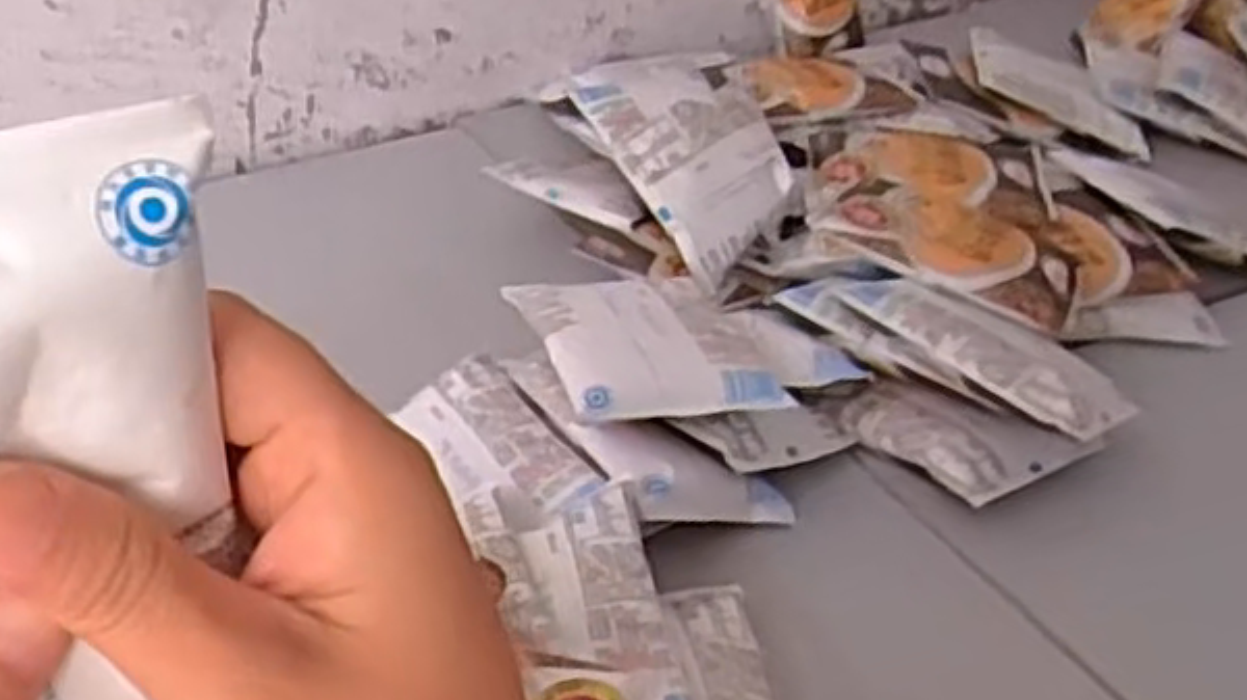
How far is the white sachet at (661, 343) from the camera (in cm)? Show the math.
Opposite edges: (504, 290), (786, 404)
Real size ≈ 14.3 cm
Apparent size = √((786 - 504)² + (404 - 290)²) = 304 px
Focal length ≈ 1340 px
Distance from the camera = focal length × real size / apparent size = 1340 × 14.3 / 304 = 63.0 cm
